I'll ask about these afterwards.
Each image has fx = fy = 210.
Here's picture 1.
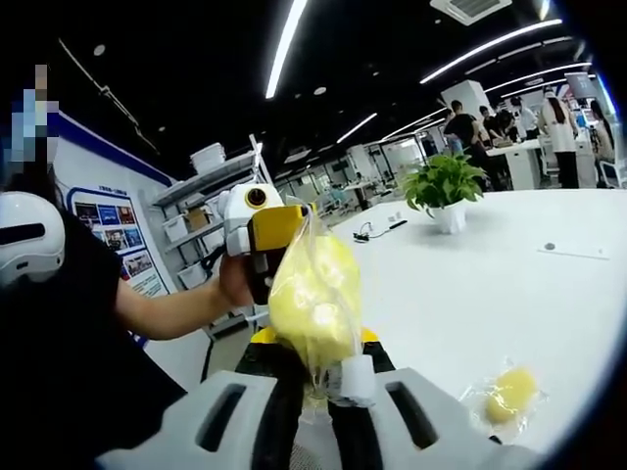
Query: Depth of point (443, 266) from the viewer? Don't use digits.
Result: Fifty-six centimetres
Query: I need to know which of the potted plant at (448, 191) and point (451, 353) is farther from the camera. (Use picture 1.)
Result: The potted plant at (448, 191)
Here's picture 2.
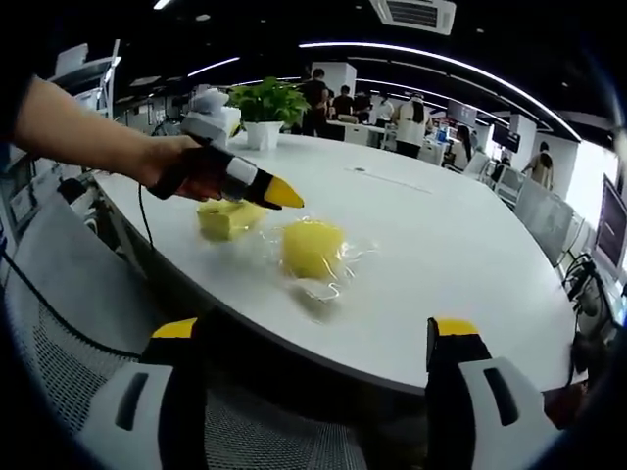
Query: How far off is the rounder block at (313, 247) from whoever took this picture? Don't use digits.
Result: Twenty-four centimetres
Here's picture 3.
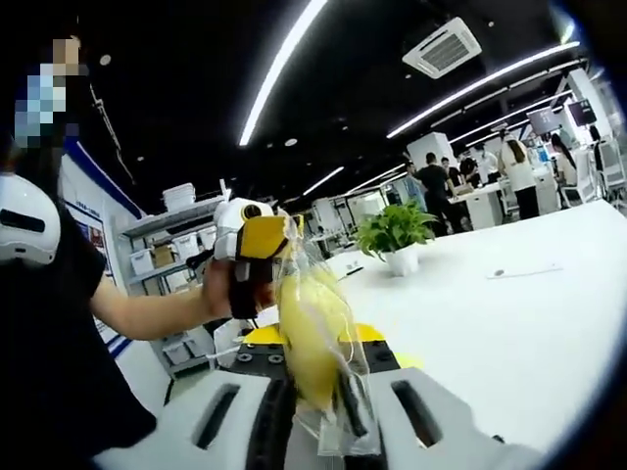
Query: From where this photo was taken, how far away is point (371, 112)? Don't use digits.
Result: Three hundred twenty-nine centimetres
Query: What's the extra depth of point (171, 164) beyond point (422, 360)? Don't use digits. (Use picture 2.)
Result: Three centimetres
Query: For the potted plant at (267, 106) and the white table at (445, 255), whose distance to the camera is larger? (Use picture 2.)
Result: The potted plant
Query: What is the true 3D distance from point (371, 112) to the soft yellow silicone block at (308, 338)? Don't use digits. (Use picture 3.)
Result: Four hundred six centimetres
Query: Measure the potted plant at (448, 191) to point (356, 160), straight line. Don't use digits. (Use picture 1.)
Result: Five hundred fifty-four centimetres
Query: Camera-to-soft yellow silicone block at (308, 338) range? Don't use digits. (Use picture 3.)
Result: Seven centimetres
